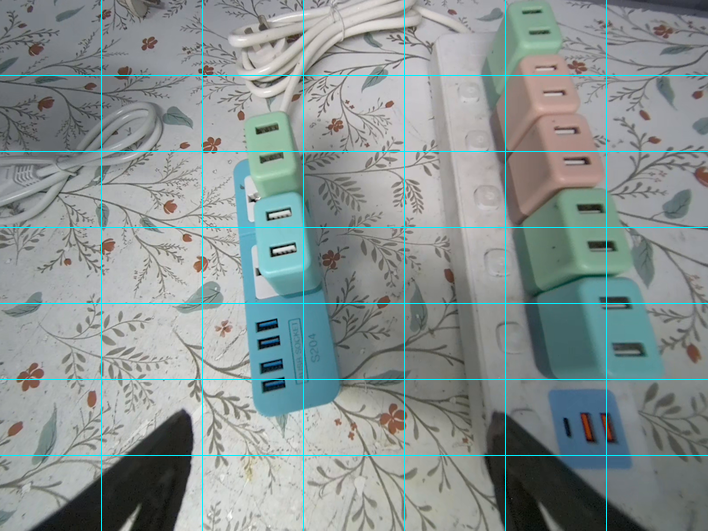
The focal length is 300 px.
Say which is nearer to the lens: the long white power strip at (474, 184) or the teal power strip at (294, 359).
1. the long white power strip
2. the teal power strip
2
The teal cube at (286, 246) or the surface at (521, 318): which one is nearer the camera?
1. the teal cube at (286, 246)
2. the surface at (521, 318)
1
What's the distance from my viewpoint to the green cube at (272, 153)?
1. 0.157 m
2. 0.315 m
1
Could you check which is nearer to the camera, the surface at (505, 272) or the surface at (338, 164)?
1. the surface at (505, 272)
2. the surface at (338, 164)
1
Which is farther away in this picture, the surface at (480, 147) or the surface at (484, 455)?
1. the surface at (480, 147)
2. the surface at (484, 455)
1
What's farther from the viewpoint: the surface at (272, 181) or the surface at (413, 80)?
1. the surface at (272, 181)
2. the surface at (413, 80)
2
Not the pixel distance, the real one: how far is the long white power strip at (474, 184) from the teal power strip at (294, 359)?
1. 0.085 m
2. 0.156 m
2
